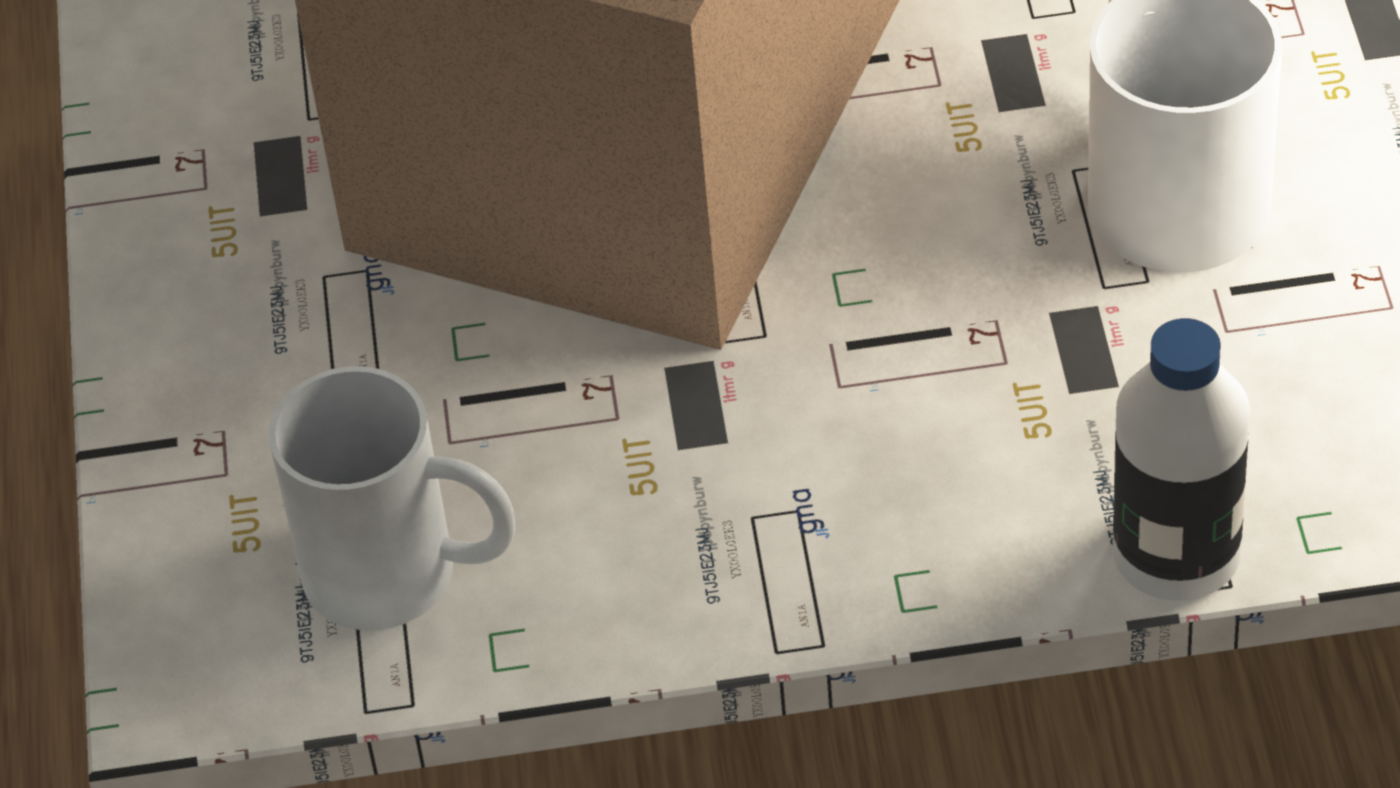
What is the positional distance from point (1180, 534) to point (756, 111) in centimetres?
28.9

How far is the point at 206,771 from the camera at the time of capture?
1.797 m

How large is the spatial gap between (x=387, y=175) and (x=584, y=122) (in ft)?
0.432

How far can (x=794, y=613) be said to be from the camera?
1.824m

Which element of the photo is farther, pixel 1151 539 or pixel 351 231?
pixel 351 231

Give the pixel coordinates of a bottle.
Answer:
[1180,467]

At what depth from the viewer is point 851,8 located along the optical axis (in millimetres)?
1989

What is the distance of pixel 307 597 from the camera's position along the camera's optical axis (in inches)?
72.67

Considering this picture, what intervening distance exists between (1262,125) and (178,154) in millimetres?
547

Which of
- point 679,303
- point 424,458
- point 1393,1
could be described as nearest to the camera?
point 424,458

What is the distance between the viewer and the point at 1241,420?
174.4 cm

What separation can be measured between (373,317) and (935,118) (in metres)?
0.300

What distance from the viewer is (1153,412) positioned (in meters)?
1.735

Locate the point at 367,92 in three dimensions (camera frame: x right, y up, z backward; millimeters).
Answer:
(-155, 141, -1881)

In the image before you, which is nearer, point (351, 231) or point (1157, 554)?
point (1157, 554)

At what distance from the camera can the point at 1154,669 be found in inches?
113.58

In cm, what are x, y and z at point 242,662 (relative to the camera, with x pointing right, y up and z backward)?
(-20.8, -12.2, -182.6)

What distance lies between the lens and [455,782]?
2861mm
